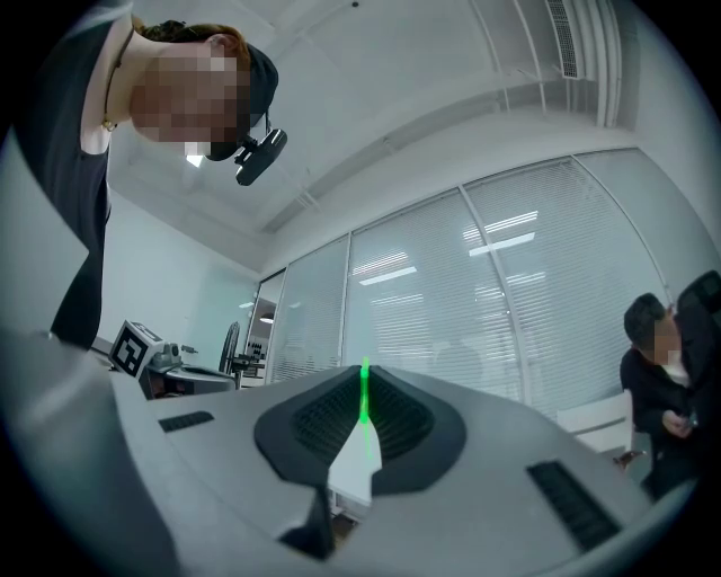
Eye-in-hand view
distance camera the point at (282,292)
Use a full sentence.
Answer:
From the lens, the point at (282,292) is about 1.97 meters away.
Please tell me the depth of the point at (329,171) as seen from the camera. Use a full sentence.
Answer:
From the lens, the point at (329,171) is about 2.06 meters away.
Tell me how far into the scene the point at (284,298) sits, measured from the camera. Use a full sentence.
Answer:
The depth at the point at (284,298) is 1.90 meters.
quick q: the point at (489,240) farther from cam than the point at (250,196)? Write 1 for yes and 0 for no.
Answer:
0
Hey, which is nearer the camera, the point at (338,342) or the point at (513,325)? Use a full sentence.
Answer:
Weighing the point at (338,342) against the point at (513,325) for camera distance, the nearer is the point at (513,325).
